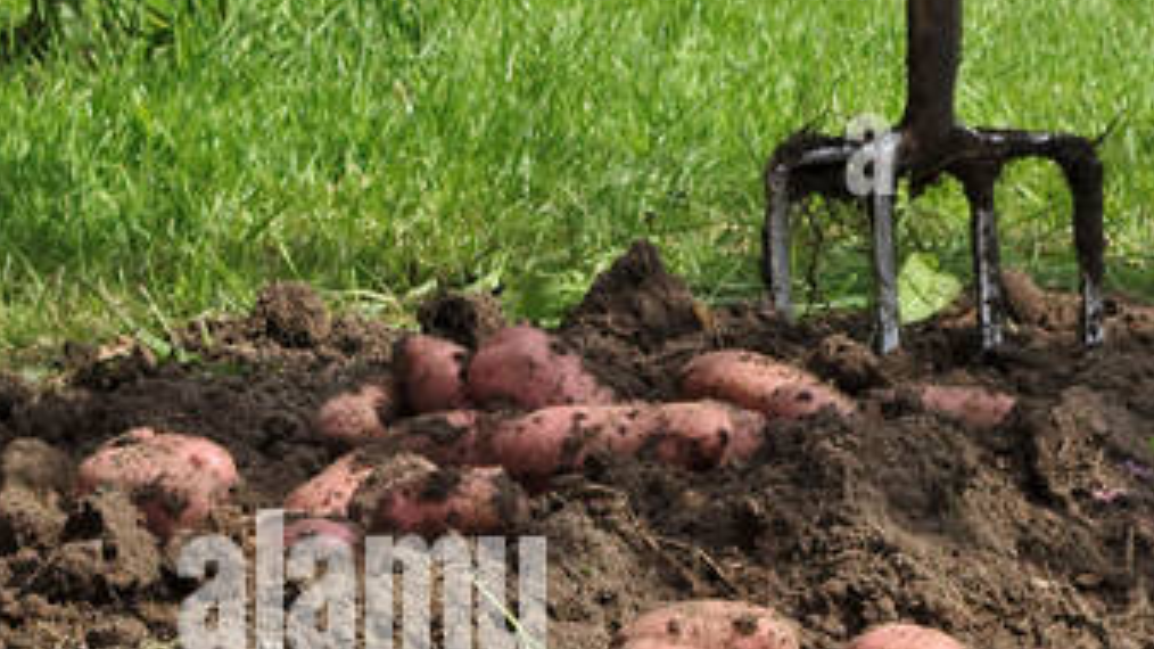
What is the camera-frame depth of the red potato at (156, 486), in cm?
345.1
